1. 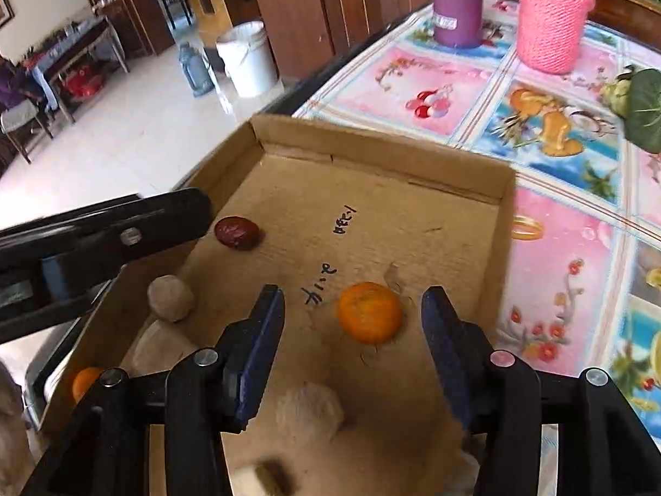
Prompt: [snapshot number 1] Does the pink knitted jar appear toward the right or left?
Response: Right

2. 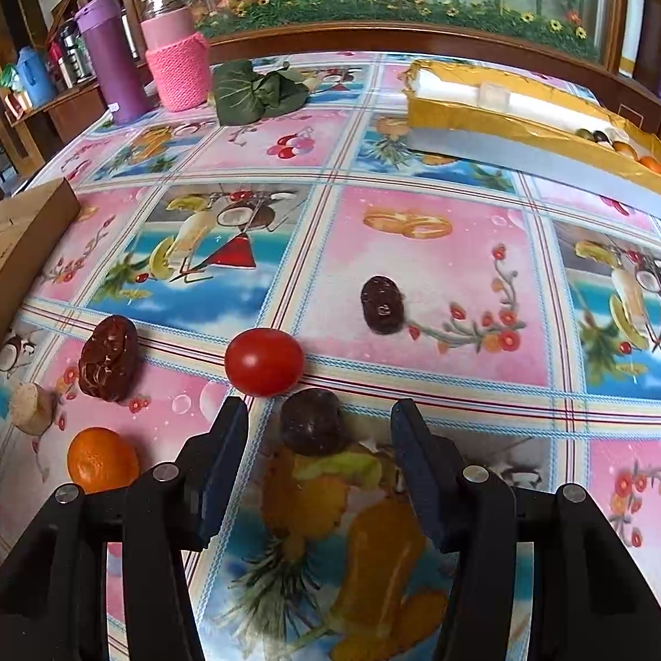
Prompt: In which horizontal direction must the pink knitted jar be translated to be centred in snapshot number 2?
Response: Right

